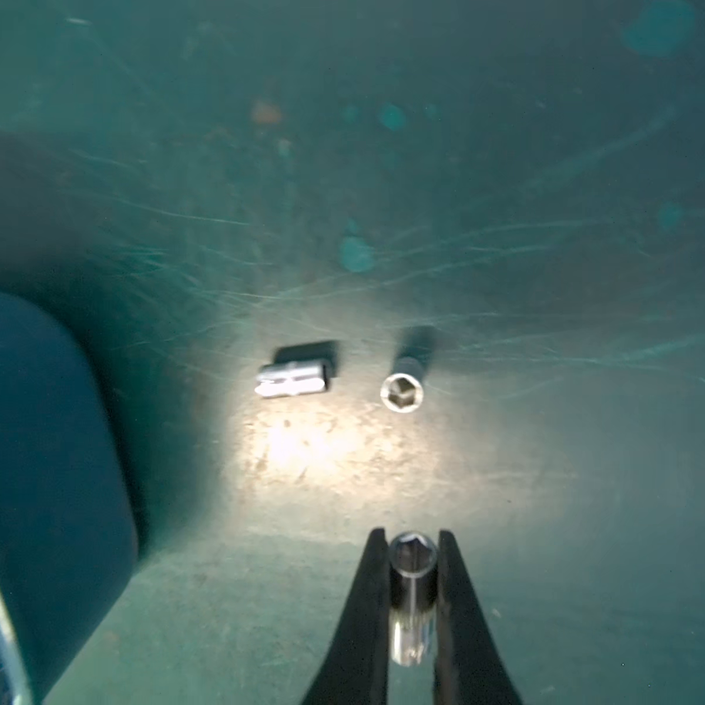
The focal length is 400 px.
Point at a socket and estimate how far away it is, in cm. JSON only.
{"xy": [412, 586], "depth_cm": 8.3}
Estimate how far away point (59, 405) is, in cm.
14.2
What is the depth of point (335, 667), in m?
0.062
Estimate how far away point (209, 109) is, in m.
0.142
